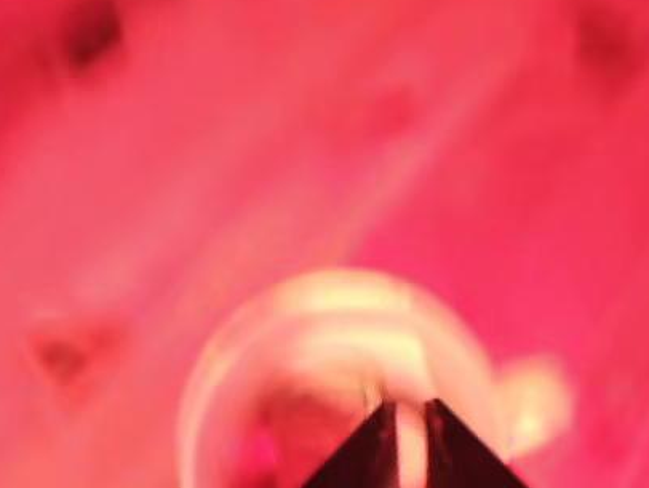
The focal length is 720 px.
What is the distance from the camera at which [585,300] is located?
27.9cm

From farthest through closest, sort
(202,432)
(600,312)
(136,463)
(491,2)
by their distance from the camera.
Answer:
1. (491,2)
2. (600,312)
3. (136,463)
4. (202,432)

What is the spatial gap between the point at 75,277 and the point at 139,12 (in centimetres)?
13.0

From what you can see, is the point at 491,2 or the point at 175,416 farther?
the point at 491,2

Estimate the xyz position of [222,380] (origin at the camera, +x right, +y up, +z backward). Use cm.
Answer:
(-2.6, -3.5, -18.9)

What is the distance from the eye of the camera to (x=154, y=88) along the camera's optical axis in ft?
1.05

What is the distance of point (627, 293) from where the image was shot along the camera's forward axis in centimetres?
28.0

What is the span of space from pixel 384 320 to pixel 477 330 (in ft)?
0.29

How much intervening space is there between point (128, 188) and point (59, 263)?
0.131 feet

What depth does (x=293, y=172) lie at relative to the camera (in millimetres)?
304

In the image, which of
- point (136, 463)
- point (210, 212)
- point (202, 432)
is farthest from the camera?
point (210, 212)

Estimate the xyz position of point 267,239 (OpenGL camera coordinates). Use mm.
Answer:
(-23, 2, -291)

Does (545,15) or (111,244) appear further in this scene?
(545,15)

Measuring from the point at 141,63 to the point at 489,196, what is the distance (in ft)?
0.53

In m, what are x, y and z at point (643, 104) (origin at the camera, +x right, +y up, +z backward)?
(0.143, 0.063, -0.318)

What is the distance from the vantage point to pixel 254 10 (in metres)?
0.34

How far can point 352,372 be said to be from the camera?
0.20m

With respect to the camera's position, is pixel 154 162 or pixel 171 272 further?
pixel 154 162

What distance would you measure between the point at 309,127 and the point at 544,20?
0.13 metres

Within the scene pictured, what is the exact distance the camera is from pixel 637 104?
1.042 ft

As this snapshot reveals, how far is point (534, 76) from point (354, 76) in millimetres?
82

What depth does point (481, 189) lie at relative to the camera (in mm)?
300

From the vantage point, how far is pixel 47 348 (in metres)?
0.27
